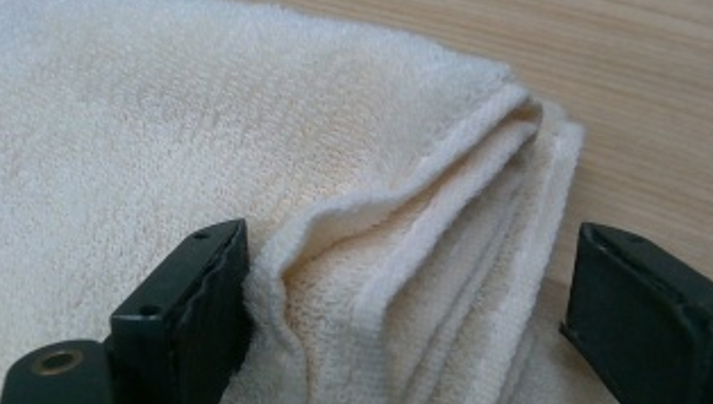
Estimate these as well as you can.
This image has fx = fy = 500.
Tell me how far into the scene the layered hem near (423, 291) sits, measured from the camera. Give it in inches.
3.4 inches.

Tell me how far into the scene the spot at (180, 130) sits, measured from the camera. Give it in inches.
4.2 inches.

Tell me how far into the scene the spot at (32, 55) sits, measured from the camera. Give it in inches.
4.7 inches.

